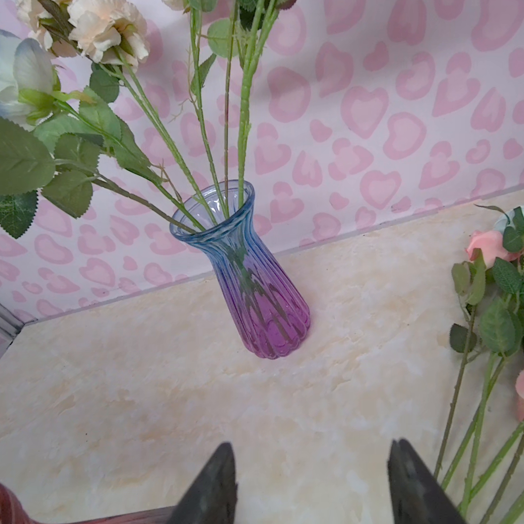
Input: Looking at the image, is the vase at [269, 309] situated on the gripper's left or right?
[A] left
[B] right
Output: [A] left
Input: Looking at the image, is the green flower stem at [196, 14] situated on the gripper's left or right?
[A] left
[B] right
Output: [A] left
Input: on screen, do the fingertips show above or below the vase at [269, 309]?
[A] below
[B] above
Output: [A] below
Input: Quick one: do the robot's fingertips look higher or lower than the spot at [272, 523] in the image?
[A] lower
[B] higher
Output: [B] higher
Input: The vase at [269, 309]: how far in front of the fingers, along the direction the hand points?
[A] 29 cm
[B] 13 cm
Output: [A] 29 cm
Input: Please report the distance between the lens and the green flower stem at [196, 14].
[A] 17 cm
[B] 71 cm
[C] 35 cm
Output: [C] 35 cm
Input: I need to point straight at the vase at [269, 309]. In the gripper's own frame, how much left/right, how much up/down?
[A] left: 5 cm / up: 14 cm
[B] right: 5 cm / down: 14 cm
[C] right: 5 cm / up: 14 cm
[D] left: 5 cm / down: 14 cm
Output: [D] left: 5 cm / down: 14 cm
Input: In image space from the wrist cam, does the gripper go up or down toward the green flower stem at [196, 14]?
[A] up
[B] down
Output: [A] up
